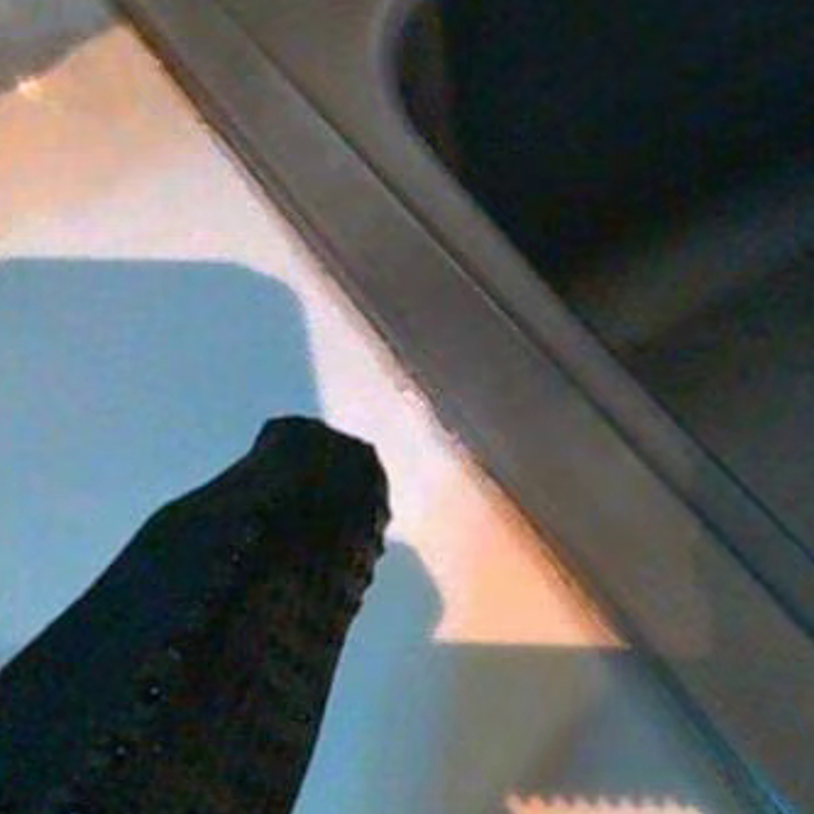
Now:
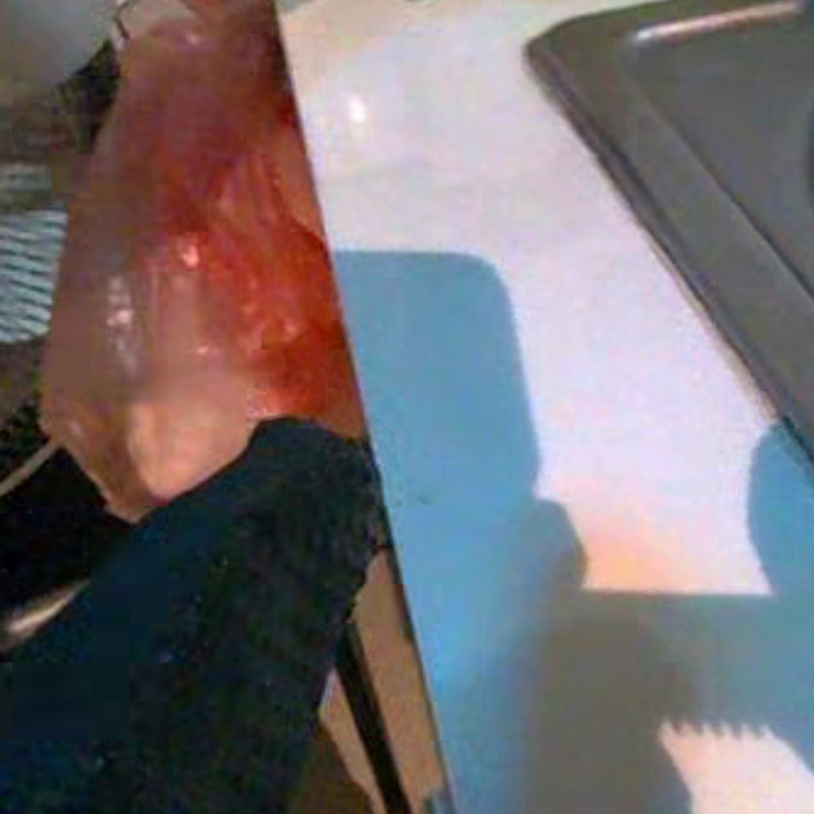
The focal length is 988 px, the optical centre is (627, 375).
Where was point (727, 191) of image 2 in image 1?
[294, 86]
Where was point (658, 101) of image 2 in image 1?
[227, 7]
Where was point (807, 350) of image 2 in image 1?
[362, 219]
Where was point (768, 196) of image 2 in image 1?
[336, 86]
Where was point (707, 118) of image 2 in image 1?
[278, 19]
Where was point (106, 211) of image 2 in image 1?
out of view
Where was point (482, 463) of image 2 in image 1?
[22, 369]
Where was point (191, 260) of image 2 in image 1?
out of view
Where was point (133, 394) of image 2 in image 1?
out of view
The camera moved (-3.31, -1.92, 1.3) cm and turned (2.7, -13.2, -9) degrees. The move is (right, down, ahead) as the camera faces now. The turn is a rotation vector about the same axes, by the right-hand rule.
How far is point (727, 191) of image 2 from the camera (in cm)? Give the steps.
Match in image 1: (294, 86)
Lens distortion: small
With the camera's turn undone = (294, 86) rotated by (-2.7, 13.2, 9) degrees = (577, 119)
Disparity in x = 577 - 727 = -150 px
Pixels from centre = 577 - 627 = -50 px
Depth = (focal length · move right - pixels from centre · move ahead) / disparity = (988 · (-3.31) - (-50) · 1.3) / (-150) = (-3270.28 - (-65)) / (-150) = -3205.28 / (-150) = 21.4 cm
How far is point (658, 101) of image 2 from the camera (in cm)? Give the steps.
Match in image 1: (227, 7)
Lens distortion: small
With the camera's turn undone = (227, 7) rotated by (-2.7, 13.2, 9) degrees = (530, 41)
Disparity in x = 530 - 658 = -128 px
Pixels from centre = 530 - 627 = -97 px
Depth = (focal length · move right - pixels from centre · move ahead) / disparity = (988 · (-3.31) - (-97) · 1.3) / (-128) = (-3270.28 - (-126.1)) / (-128) = -3144.18 / (-128) = 24.6 cm
